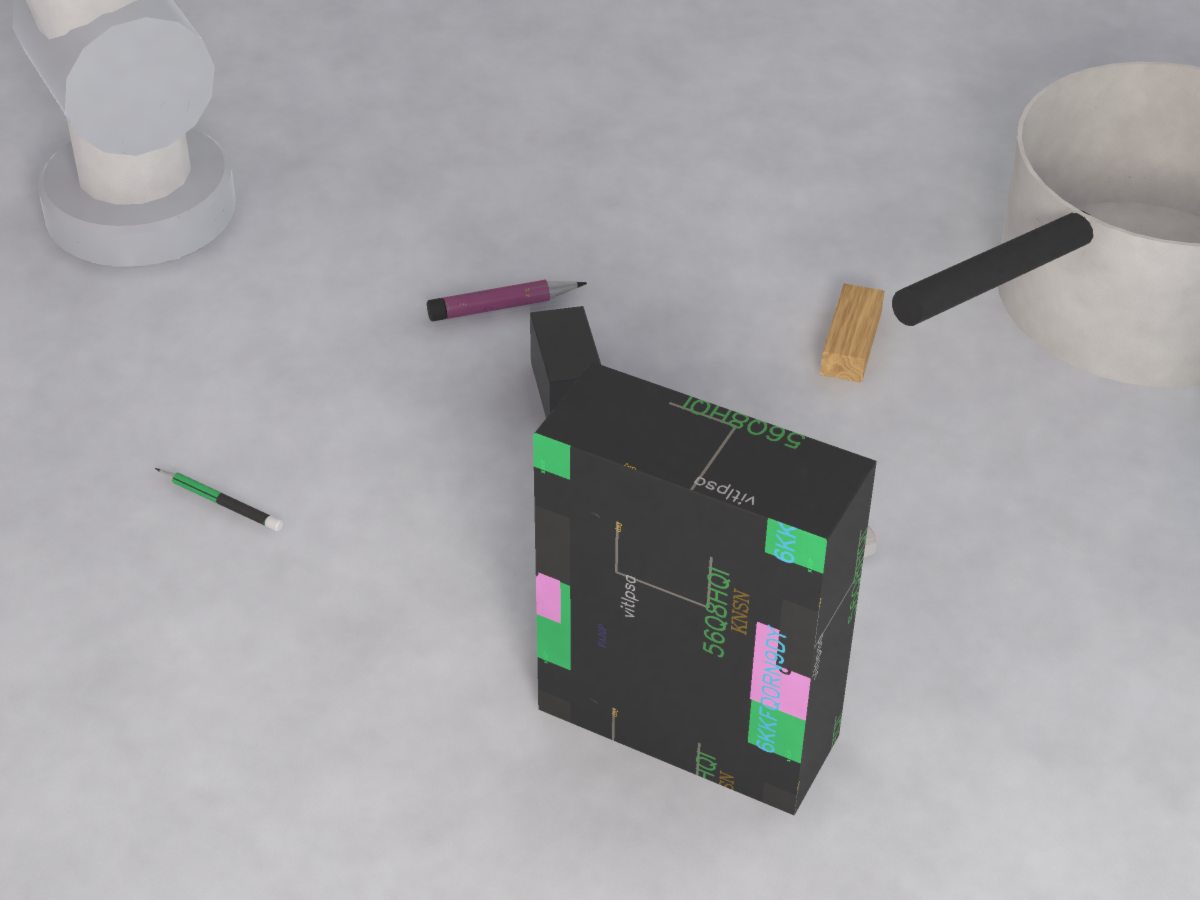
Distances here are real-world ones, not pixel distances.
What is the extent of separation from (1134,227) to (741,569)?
0.590m

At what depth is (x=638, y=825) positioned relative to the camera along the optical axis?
107.6 cm

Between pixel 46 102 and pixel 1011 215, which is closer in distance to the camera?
pixel 1011 215

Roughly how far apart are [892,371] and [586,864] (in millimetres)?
427

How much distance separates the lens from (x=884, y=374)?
1333mm

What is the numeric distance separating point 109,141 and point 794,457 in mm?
577

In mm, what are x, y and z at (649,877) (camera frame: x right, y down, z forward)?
(25, 215, 1052)

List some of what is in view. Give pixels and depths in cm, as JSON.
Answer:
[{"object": "block", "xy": [852, 333], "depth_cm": 133.1}, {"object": "box", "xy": [560, 351], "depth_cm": 128.1}]

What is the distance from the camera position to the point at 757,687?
1.029 metres

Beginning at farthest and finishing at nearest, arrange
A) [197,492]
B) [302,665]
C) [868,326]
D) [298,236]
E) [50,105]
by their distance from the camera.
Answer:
[50,105], [298,236], [868,326], [197,492], [302,665]

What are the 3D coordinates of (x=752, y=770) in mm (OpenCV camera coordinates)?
(78, 165, 1073)

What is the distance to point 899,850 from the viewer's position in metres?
1.066

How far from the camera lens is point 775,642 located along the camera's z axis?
1.001 metres

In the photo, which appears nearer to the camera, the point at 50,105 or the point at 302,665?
the point at 302,665

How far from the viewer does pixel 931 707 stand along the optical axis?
1134 mm

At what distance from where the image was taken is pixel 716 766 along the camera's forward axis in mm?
1085

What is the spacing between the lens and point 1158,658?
1.161 m

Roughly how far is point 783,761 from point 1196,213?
1.973 ft
